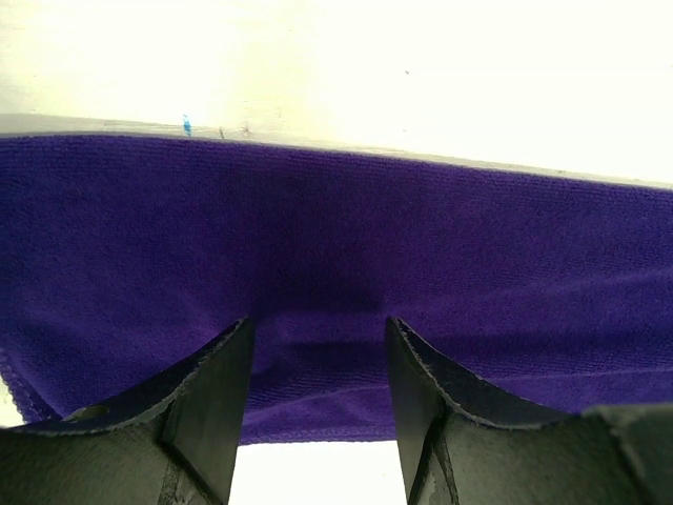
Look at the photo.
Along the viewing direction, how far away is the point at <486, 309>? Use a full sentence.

The estimated depth of the point at <486, 309> from the camera is 16.6 cm.

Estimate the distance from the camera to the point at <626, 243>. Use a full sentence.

The distance between the lens and the point at <626, 243> is 15.7 cm.

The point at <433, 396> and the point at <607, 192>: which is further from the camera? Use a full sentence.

Looking at the point at <433, 396> and the point at <607, 192>, the one further back is the point at <607, 192>.

